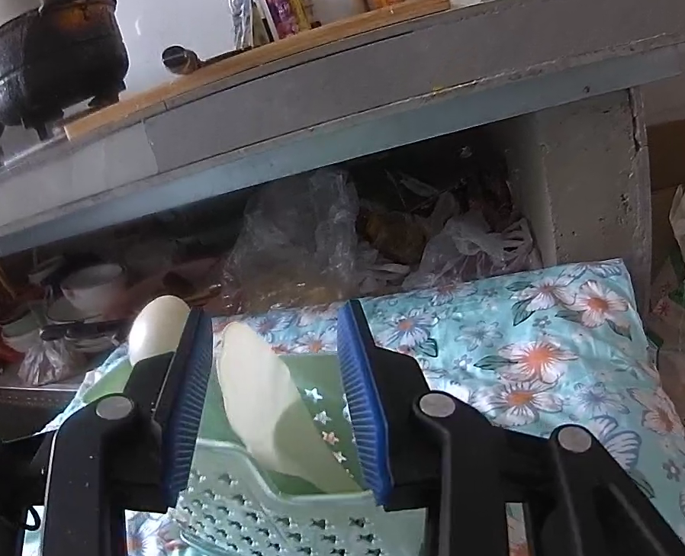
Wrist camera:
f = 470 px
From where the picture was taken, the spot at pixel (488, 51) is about 35.3 cm away.
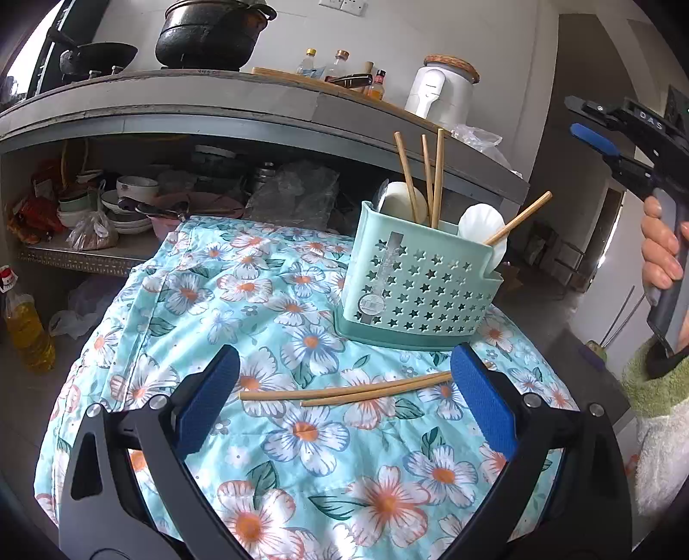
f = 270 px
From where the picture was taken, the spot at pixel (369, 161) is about 50.1 cm away.
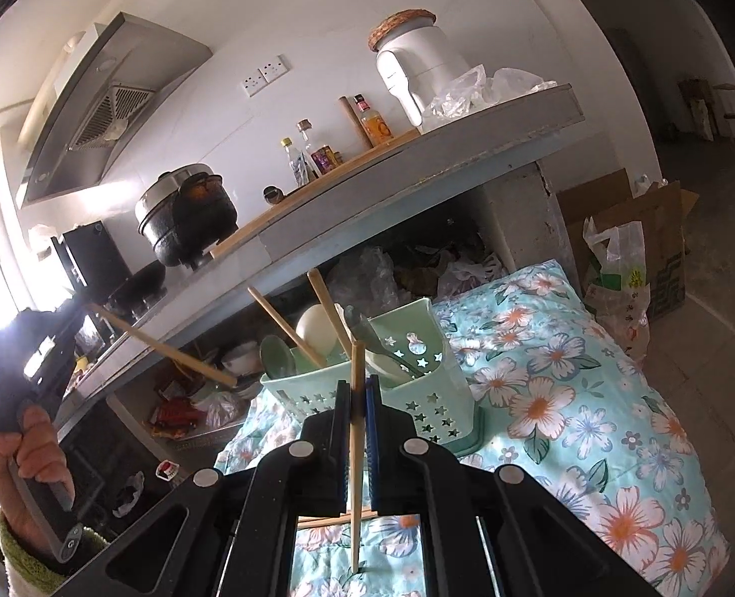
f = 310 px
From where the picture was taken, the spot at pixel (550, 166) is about 90.1 cm away.
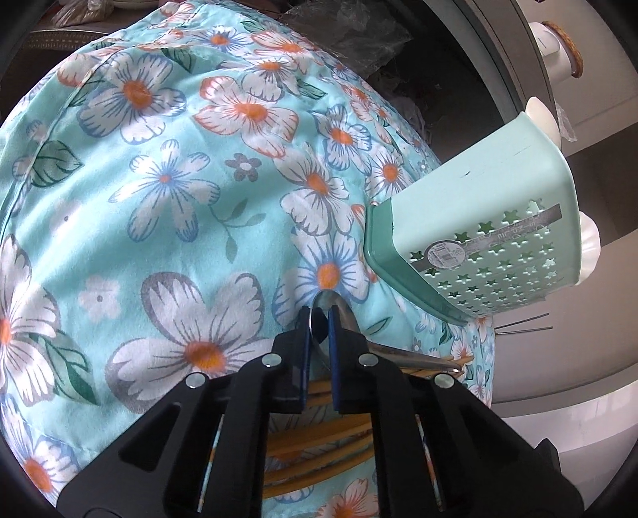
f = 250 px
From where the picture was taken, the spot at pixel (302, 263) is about 12.1 cm away.
